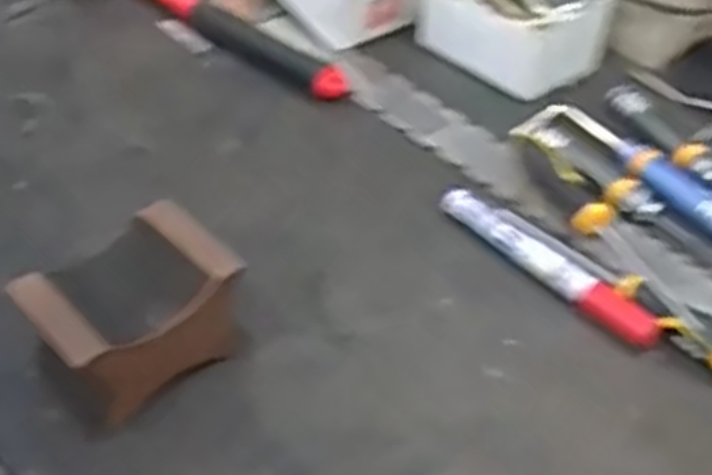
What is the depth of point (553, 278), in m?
0.515
